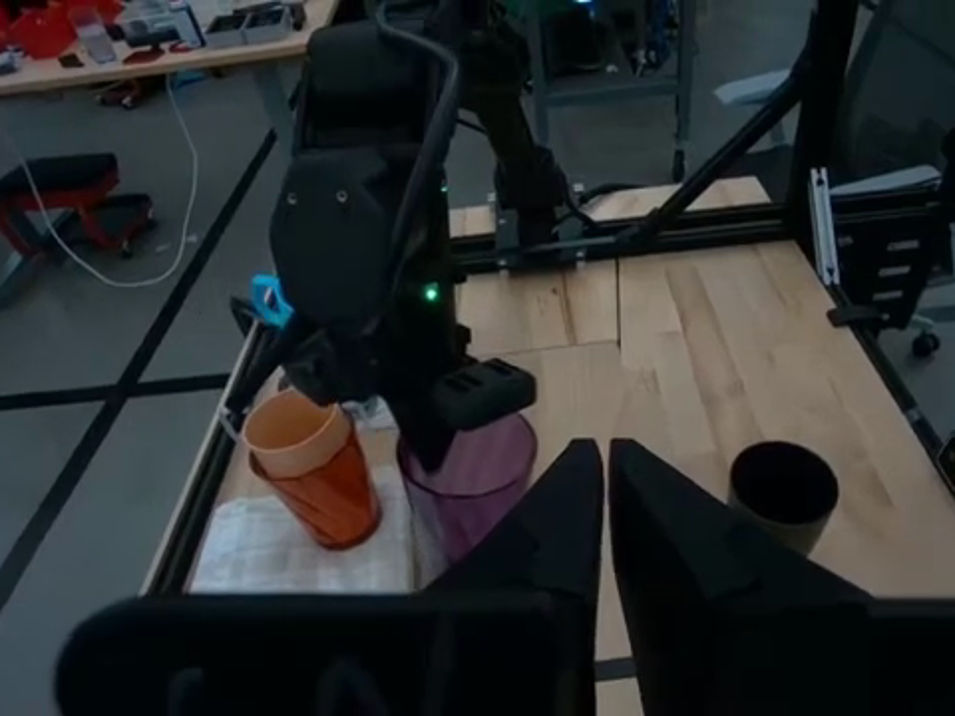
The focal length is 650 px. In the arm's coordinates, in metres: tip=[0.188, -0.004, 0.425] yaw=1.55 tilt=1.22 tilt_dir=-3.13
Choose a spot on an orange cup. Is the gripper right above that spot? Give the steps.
Orange cup: at (313, 468)
Where the gripper would land: below the picture
Error right in the picture ≈ -0.230 m
Error up in the picture ≈ 0.261 m
Picture right, in the arm's axes = (cos(yaw), sin(yaw)) = (cos(1.55), sin(1.55)) = (0.021, 1.000)
Picture up, in the arm's axes = (-sin(yaw), cos(yaw)) = (-1.000, 0.021)
Move = error right × picture right + error up × picture up = -0.230 × (0.021, 1.000) + 0.261 × (-1.000, 0.021) = (-0.266, -0.225) m
New position = tip + move = (0.188, -0.004) + (-0.266, -0.225) = (-0.078, -0.229) m
Length of the move = √((-0.266)² + (-0.225)²) = 0.348 m
Lined up (within 0.02 m)? 0.348 ≥ 0.02, so no
